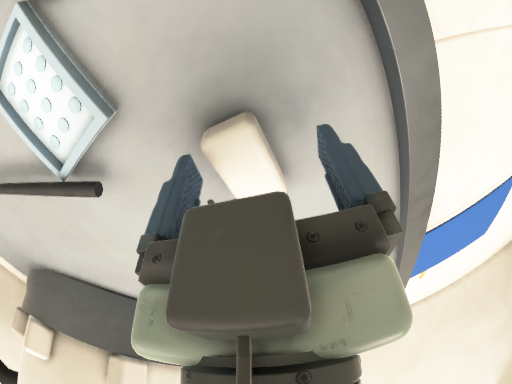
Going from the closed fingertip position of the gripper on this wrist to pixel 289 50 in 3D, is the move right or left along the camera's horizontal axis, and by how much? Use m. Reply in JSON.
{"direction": "right", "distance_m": 0.026}

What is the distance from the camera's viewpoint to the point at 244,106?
0.17 m

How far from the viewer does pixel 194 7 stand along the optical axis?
10.7 centimetres

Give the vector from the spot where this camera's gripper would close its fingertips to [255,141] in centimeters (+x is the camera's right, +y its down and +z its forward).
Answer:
(0.0, -1.0, 0.4)

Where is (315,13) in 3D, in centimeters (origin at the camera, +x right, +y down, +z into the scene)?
(4.5, -13.4, 11.3)

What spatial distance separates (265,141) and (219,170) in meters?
0.05

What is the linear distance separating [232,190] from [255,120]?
0.07 metres

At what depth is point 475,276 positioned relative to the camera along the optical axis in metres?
0.94

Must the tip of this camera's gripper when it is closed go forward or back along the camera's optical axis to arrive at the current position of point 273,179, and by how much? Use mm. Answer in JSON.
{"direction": "forward", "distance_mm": 31}

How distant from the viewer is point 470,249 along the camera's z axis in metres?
0.57

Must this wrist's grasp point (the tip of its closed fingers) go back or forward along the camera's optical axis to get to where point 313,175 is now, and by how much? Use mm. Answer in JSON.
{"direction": "forward", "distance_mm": 68}

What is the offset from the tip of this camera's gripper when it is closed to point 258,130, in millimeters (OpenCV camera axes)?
(2, -19, 3)

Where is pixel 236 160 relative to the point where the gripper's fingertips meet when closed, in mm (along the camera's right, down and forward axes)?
(-16, 3, 15)

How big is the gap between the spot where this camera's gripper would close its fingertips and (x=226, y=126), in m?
0.03

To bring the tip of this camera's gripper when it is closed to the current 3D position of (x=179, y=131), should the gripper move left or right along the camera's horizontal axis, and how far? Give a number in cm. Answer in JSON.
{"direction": "left", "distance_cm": 7.0}

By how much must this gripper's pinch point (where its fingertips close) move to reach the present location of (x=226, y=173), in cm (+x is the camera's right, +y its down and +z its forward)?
(-2.5, 1.3, 2.3)

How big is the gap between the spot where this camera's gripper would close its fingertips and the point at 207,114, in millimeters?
59

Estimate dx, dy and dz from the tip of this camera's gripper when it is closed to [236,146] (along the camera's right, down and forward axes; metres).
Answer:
(-0.015, -0.007, 0.005)

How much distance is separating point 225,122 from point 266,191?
0.07 m

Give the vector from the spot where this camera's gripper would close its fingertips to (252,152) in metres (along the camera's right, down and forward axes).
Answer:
(-0.002, -0.003, 0.010)
